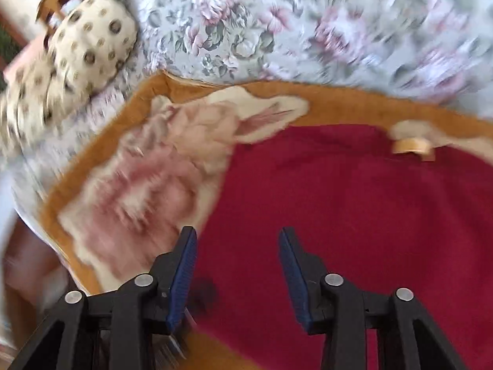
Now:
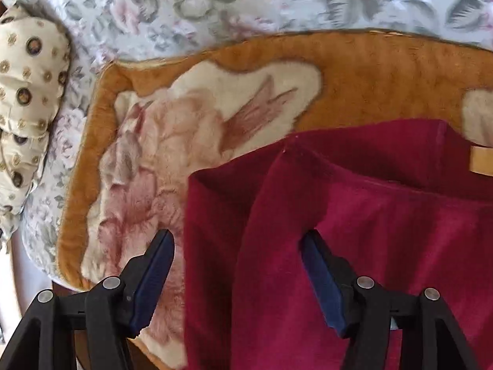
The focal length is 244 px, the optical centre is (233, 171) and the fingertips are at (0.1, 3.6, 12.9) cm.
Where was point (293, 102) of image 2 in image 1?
[289, 115]
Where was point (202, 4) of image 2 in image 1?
[250, 49]
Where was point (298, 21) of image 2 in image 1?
[304, 74]
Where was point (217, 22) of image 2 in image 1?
[254, 64]
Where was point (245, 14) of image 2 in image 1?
[274, 63]
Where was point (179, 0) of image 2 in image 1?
[237, 42]
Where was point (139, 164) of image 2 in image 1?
[161, 140]
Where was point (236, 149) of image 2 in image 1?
[245, 135]
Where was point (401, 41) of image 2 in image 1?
[361, 94]
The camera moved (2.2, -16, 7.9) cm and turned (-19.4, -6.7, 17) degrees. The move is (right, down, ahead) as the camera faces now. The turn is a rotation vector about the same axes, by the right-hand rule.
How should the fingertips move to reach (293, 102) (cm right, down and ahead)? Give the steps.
Same point in image 1: (289, 115)
Lens distortion: small
With the camera's turn undone = (289, 115) rotated by (19.4, 6.7, -17) degrees = (295, -9)
Shift in y = -9 - 102 = -111 px
Pixels from centre = -9 - 171 = -180 px
Depth = (focal length * move down - pixels from centre * move ahead) / shift = (244 * (-16) - (-180) * 7.9) / (-111) = (-3904 - (-1422)) / (-111) = -2482 / (-111) = 22.4 cm
Right of the camera ≈ 5.7 cm
Down from the camera ≈ -6.6 cm
From the fingertips = (right, down, depth) - fingertips = (5.7, -6.6, 22.4) - (0.1, 3.6, 12.9) = (5.6, -10.2, 9.5) cm
Between the fingers? no
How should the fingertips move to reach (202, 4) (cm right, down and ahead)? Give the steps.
Same point in image 1: (250, 49)
Lens distortion: too large to triangulate
Estimated depth ≈ 22.2 cm
Right of the camera ≈ -3.4 cm
Down from the camera ≈ -18.4 cm
From the fingertips = (right, down, depth) - fingertips = (-3.4, -18.4, 22.2) - (0.1, 3.6, 12.9) = (-3.5, -22.0, 9.3) cm
Between the fingers? no
